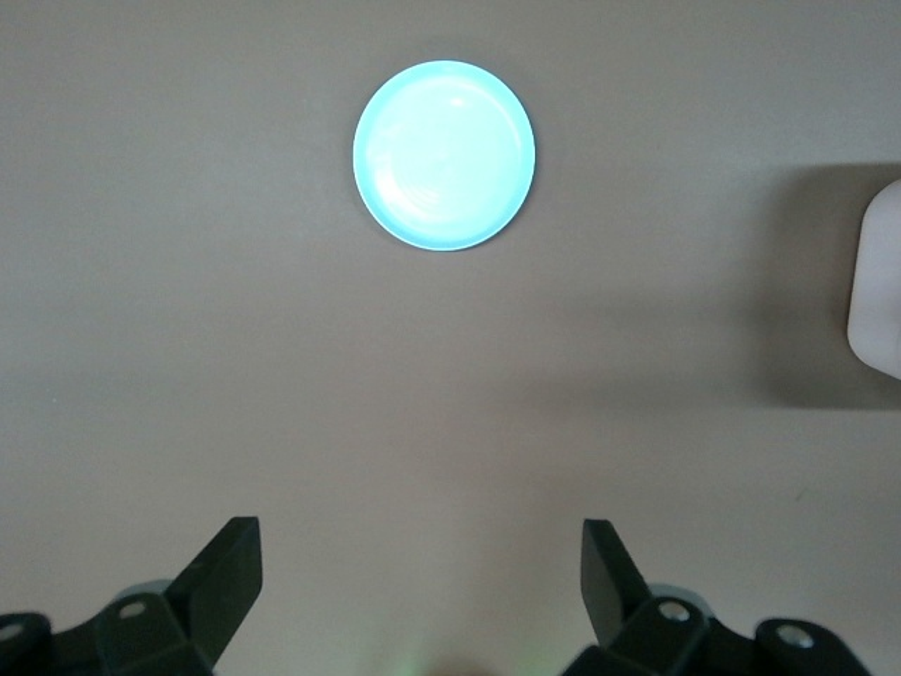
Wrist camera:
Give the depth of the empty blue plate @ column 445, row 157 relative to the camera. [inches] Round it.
22 inches.

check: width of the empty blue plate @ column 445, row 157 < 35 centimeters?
Yep.

